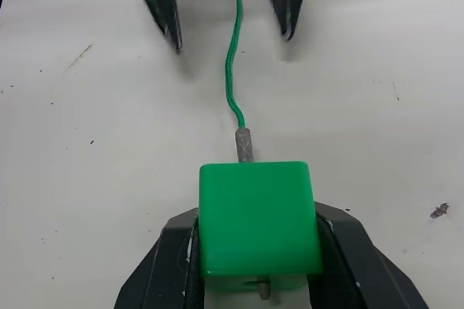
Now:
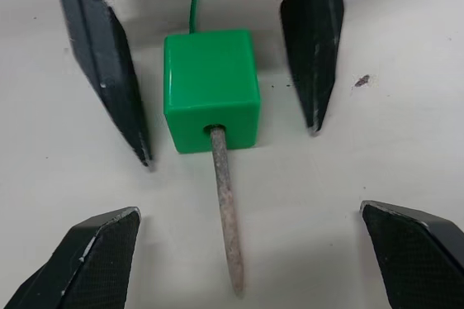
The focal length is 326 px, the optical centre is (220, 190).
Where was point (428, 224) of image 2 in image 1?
on the gripper
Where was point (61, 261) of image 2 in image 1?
on the gripper
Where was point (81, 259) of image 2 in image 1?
on the gripper
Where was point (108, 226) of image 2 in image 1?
on the gripper
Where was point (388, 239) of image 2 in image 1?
on the gripper
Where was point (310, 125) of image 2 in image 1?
moved
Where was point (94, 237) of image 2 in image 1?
on the gripper
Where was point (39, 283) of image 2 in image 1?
on the gripper
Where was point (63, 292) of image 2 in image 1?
on the gripper
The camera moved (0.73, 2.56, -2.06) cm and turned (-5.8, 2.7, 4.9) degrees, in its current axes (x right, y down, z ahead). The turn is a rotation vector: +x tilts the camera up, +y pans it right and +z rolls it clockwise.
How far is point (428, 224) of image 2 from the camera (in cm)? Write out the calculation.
Same point in image 1: it moves with the camera, so can't triangulate
Depth ≈ 7.1 cm
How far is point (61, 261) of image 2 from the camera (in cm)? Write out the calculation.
Same point in image 1: it moves with the camera, so can't triangulate
Depth ≈ 6.5 cm
